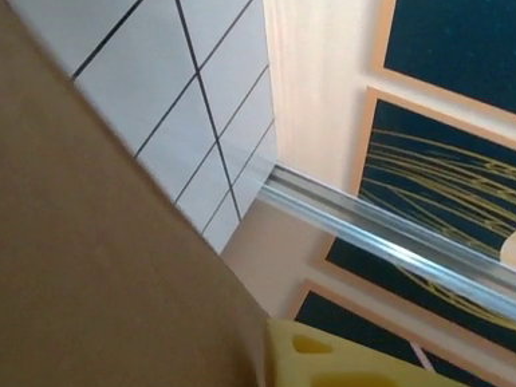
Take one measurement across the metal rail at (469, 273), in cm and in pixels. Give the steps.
Physical span ≈ 5.3 cm
Opposite edges: (460, 294), (479, 254)
Span in the image = √((479 - 460)² + (294 - 254)²) = 44 px
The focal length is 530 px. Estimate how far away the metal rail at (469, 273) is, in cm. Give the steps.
Distance from the camera = focal length × physical span / span in the image = 530 × 5.3 / 44 = 63.8 cm
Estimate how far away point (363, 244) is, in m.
0.659
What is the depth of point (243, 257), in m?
0.672
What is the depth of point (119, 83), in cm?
31.8
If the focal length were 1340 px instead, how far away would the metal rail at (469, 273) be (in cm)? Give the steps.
Distance from the camera = focal length × physical span / span in the image = 1340 × 5.3 / 44 = 161.4 cm
